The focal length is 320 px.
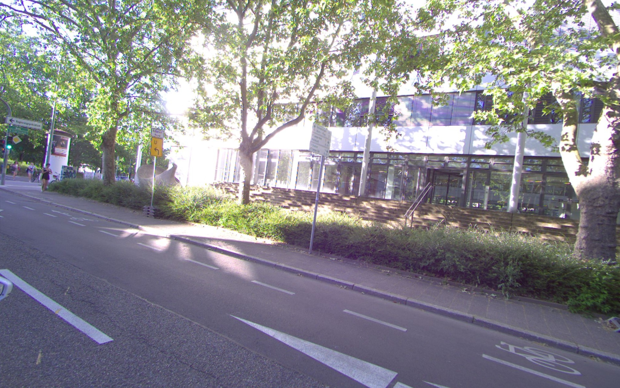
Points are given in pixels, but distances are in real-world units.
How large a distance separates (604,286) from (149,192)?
14750mm

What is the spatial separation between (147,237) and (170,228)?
1656 mm

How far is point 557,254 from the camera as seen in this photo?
720 cm

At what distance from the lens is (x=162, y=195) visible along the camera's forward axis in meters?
13.7

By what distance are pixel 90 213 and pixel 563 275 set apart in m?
15.1

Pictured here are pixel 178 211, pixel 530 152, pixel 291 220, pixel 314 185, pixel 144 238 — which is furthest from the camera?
pixel 314 185

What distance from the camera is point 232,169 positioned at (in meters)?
30.8

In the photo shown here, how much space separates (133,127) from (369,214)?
46.7 ft

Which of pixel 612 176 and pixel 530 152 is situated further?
pixel 530 152

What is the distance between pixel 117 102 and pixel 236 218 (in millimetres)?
11106

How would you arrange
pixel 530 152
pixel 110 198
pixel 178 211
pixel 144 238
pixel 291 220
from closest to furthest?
1. pixel 144 238
2. pixel 291 220
3. pixel 178 211
4. pixel 110 198
5. pixel 530 152

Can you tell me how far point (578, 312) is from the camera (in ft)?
20.2

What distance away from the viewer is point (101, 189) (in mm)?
16533

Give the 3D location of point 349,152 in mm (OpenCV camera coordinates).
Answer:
(2795, -3550, 23471)

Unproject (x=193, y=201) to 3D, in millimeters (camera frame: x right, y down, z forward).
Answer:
(-4789, -48, 12954)

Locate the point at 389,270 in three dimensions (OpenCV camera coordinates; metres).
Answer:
(2.00, 1.67, 8.14)

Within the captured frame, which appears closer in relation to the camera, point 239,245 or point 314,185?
point 239,245

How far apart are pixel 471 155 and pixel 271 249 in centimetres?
1507

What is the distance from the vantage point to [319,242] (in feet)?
30.9

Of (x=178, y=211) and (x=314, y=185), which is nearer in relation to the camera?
(x=178, y=211)

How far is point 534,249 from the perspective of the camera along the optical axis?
7.10 metres

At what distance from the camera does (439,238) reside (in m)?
7.65

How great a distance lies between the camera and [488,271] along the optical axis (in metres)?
7.20
